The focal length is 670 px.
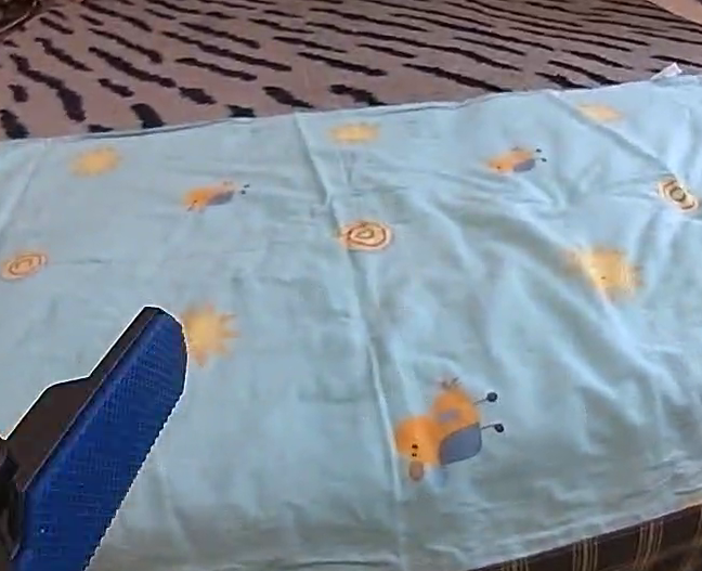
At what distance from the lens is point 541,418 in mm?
346

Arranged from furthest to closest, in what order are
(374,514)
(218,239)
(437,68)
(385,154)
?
(437,68) → (385,154) → (218,239) → (374,514)

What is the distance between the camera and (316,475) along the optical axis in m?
0.34

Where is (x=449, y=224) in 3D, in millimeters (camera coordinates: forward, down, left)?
(524, -48, -77)

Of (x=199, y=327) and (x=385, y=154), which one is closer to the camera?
(x=199, y=327)

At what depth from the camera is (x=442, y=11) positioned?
3.925 ft

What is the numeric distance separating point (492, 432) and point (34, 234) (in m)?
0.43

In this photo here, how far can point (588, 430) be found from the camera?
1.115 feet

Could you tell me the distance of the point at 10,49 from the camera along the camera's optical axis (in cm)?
116.1

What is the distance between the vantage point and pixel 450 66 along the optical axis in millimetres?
876

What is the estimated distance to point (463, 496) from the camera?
0.33 metres

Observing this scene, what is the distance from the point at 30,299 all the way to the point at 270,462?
0.814 ft

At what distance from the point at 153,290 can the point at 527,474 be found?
0.29 meters

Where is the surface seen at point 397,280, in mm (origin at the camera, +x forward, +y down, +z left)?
(466, -4, -32)

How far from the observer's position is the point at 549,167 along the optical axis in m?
0.60

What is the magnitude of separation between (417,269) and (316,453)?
0.583 feet

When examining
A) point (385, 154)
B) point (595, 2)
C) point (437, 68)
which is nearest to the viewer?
point (385, 154)

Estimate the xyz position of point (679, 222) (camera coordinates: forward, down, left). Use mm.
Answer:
(487, -42, -261)

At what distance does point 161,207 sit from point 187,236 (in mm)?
66

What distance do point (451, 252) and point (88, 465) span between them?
414 mm

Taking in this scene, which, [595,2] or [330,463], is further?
[595,2]

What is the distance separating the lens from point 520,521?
32.7 cm

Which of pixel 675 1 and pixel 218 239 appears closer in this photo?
pixel 218 239
